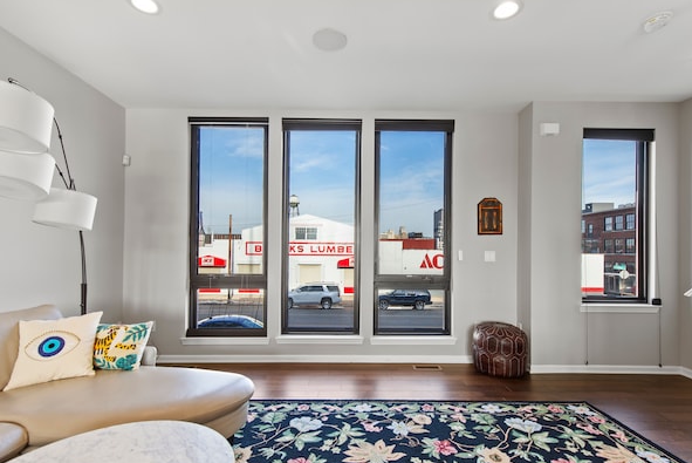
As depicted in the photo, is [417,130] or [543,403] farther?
[417,130]

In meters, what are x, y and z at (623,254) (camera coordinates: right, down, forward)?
(2.81, 0.24, 3.47)

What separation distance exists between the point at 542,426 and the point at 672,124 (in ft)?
10.6

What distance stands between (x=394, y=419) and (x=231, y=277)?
7.09ft

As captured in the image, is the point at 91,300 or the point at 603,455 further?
the point at 91,300

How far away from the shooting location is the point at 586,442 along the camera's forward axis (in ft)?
6.88

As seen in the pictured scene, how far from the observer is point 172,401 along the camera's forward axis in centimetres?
174

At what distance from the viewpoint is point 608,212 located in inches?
137

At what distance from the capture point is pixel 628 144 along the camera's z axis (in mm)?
3528

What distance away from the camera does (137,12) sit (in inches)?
80.4

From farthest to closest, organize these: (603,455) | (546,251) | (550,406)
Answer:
(546,251) → (550,406) → (603,455)

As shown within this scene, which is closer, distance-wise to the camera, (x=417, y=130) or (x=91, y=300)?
(x=91, y=300)

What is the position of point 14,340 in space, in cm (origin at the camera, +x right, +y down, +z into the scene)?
(-198, 65, 192)

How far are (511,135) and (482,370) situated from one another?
2.43 meters

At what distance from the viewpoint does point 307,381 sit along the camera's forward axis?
297cm

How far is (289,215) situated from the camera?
12.0ft

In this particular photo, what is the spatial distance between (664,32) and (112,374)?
13.8 ft

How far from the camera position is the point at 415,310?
3.67 m

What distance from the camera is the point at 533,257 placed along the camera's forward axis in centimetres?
333

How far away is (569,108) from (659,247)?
1638 mm

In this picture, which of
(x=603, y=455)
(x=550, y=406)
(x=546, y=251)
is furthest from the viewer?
(x=546, y=251)

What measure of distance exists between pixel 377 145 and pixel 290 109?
99 cm

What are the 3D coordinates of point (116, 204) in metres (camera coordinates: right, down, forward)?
(-2.31, -0.27, 3.30)
